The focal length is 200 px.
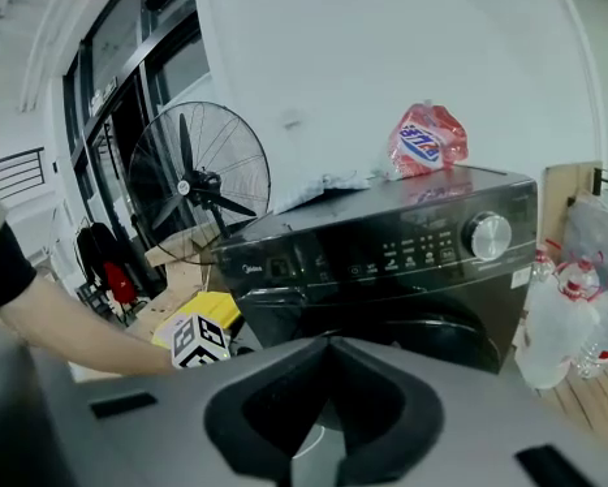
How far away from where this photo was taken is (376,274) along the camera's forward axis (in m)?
0.278

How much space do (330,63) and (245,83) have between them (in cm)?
47.9

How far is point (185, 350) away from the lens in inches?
9.59

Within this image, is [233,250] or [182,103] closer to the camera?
[233,250]

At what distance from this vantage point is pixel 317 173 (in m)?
1.011

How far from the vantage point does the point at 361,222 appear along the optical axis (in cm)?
25.9

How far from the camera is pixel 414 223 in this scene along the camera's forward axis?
234 mm

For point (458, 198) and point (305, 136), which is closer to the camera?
point (458, 198)

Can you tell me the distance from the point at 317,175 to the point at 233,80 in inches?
29.69

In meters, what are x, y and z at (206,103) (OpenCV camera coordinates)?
(-0.451, -0.617, 0.734)

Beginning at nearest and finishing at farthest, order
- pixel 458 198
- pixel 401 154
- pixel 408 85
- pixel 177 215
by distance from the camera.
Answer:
pixel 458 198, pixel 401 154, pixel 408 85, pixel 177 215

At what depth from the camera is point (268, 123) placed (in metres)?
0.972

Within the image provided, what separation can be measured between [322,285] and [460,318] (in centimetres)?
24.7

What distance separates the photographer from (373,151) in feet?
2.878

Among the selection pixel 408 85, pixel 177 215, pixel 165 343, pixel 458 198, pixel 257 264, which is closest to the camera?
pixel 458 198

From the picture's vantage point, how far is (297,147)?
38.77 inches

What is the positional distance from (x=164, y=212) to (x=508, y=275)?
125.7 centimetres

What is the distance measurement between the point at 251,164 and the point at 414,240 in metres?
0.828

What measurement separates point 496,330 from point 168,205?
127.1 cm

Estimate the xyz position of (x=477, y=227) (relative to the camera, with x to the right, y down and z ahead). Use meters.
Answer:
(0.224, -0.021, 0.198)

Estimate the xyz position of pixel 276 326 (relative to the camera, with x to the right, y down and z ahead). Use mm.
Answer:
(-63, 183, 420)

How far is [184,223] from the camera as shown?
5.877ft
